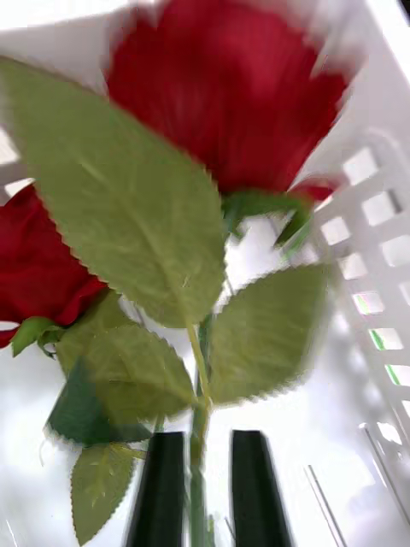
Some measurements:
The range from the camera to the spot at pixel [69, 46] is 117 millimeters.
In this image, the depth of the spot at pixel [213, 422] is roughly 202 millimeters.
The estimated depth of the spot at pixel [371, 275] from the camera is 204 millimeters.
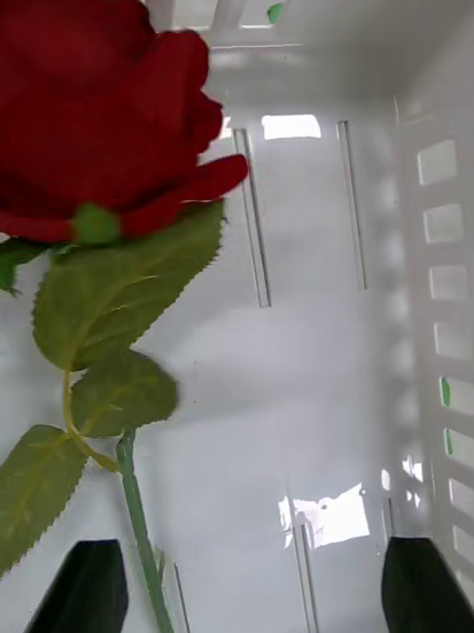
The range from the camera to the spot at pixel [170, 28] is 162 millimeters.
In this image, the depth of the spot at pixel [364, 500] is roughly 215 millimeters.
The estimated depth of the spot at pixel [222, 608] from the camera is 201 millimeters.
